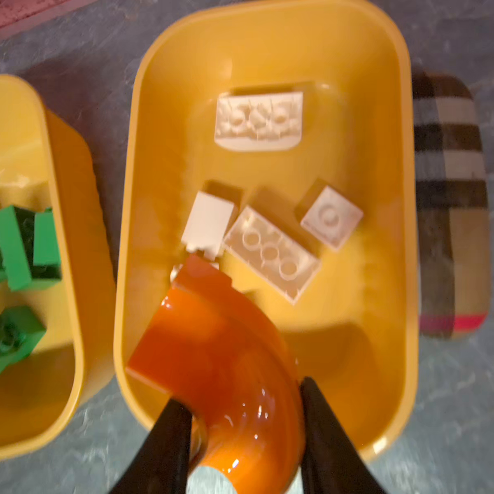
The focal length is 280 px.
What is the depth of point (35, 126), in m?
0.247
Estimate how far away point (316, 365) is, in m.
0.200
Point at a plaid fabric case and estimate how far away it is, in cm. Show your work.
Location: (449, 157)
Edges: (448, 75), (456, 335)
Span in pixels = √((456 − 448)² + (335 − 75)²) = 260 px
Real span ≈ 15.0 cm
Depth = focal length × real span / span in pixels = 280 × 15.0 / 260 = 16.2 cm
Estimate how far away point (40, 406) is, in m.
0.229
